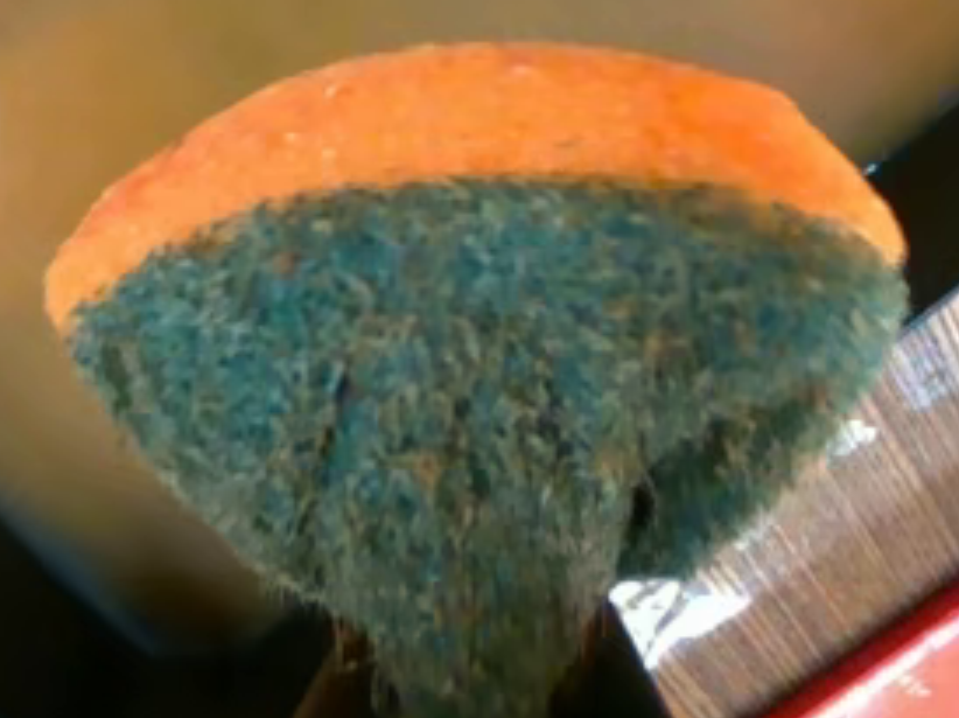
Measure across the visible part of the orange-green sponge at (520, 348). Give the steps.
Actual size: about 4.8 cm
Edge pixels: (246, 559), (811, 127)
Size in pixels = sqrt((811 - 246)^2 + (559 - 127)^2) = 711 px
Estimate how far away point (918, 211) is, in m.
0.197
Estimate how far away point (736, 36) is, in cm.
19.7
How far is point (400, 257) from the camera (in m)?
0.067
